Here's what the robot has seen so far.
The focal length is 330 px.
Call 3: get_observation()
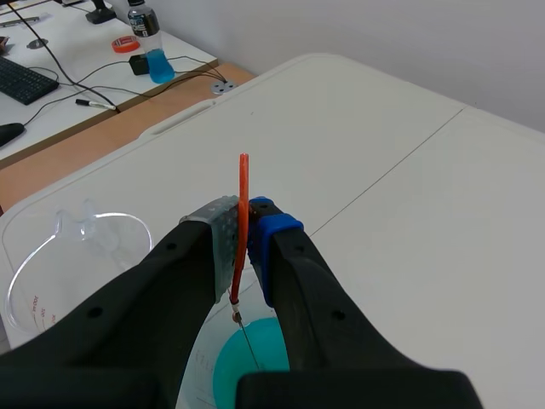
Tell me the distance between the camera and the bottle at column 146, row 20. 82.7 centimetres
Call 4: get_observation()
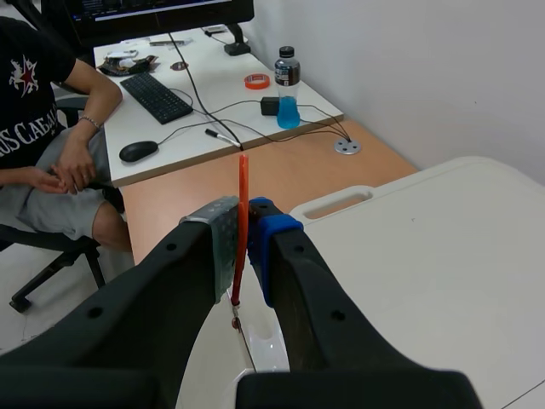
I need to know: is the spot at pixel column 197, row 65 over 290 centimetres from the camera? no
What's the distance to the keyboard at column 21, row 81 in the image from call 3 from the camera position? 99.0 centimetres
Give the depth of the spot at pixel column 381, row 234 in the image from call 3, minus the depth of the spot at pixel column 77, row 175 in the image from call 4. -65.2 centimetres
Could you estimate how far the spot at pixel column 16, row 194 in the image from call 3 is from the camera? 70.5 centimetres
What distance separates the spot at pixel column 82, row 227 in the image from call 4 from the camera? 103.2 centimetres
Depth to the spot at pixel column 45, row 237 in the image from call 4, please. 104.8 centimetres
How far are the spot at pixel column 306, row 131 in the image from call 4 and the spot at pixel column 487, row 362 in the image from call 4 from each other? 76.8 centimetres
